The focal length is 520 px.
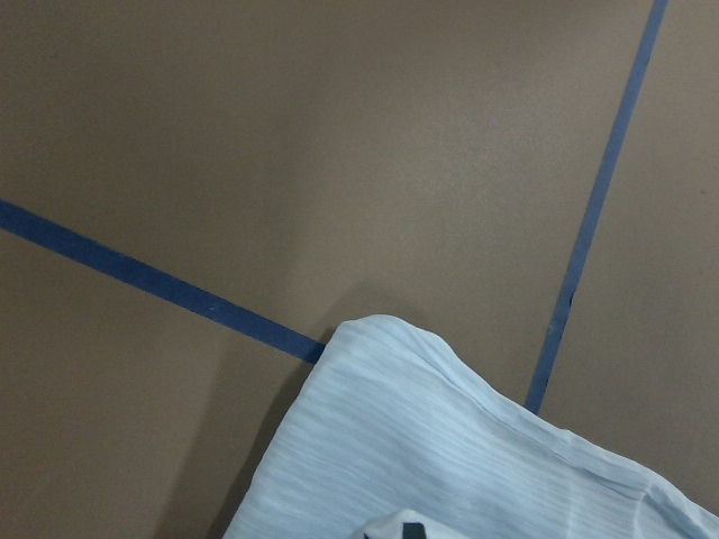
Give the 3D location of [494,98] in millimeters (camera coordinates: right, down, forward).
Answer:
(70, -91, 272)

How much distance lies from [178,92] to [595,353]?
0.796ft

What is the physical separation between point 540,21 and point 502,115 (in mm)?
62

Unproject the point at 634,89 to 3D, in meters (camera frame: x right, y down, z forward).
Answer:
(0.161, -0.108, 0.305)

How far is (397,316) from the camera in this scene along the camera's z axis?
0.243 metres

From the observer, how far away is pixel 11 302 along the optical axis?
191mm

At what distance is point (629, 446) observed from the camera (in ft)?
0.930

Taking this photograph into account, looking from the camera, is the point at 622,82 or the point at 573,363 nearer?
the point at 573,363

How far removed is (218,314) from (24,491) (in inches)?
3.64

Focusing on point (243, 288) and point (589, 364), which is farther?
point (589, 364)

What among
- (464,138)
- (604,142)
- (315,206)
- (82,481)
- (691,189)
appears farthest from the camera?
(691,189)

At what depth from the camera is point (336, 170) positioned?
23.8 cm

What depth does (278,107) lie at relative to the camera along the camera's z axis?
23.1 cm

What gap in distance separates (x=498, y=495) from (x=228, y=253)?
165 mm

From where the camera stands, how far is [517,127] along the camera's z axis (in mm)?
275

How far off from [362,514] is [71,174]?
0.180m

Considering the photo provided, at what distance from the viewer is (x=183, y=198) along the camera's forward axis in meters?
0.215

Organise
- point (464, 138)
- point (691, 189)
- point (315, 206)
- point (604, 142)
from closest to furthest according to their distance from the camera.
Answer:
point (315, 206) → point (464, 138) → point (604, 142) → point (691, 189)

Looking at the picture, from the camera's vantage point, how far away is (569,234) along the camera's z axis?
0.281 m

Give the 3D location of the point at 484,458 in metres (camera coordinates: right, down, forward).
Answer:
(0.058, 0.086, 0.242)

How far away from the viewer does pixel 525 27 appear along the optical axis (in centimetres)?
28.2

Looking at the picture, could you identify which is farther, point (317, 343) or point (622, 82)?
point (622, 82)

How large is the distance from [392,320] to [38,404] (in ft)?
0.462
